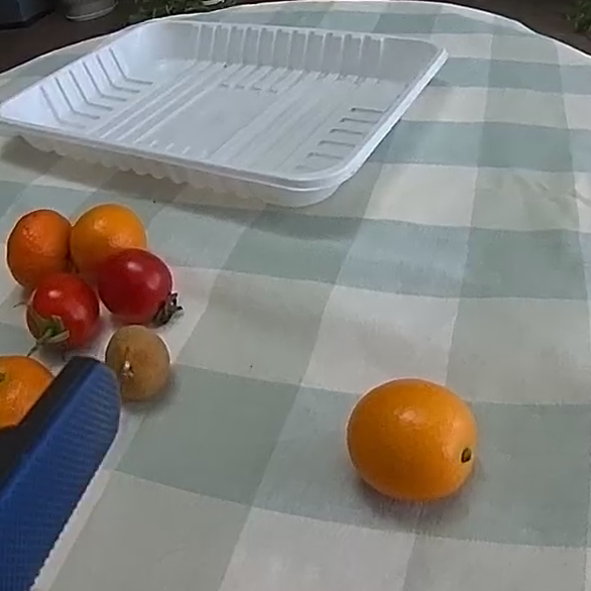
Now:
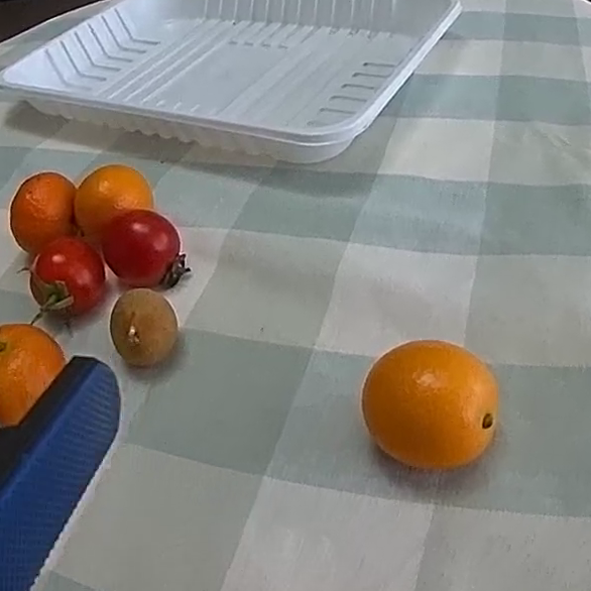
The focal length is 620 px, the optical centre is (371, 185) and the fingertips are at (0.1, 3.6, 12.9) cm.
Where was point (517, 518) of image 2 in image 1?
[495, 547]
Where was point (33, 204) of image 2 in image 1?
[30, 240]
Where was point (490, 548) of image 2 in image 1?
[469, 574]
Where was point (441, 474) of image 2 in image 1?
[422, 505]
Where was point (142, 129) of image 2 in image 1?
[135, 169]
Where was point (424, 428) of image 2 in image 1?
[406, 461]
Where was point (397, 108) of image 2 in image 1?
[383, 154]
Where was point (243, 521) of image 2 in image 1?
[232, 548]
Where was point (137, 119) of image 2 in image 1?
[130, 159]
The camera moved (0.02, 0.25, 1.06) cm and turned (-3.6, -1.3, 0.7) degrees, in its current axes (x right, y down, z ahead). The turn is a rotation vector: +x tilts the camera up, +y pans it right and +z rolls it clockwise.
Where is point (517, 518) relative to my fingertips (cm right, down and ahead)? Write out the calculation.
In image 1: (495, 547)
Lens distortion: too large to triangulate
Depth by eye ~ 15.7 cm
Right of the camera ~ 4.2 cm
Down from the camera ~ 9.6 cm
Offset = (right, down, depth) - fingertips = (4.2, 9.6, 15.7) - (0.1, 3.6, 12.9) = (4.1, 6.0, 2.8) cm
Between the fingers? no
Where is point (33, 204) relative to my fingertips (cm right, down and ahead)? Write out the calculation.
In image 1: (30, 240)
Lens distortion: too large to triangulate
Depth by eye ~ 24.5 cm
Right of the camera ~ -14.9 cm
Down from the camera ~ 0.8 cm
Offset = (right, down, depth) - fingertips = (-14.9, 0.8, 24.5) - (0.1, 3.6, 12.9) = (-15.0, -2.8, 11.6) cm
Between the fingers? no
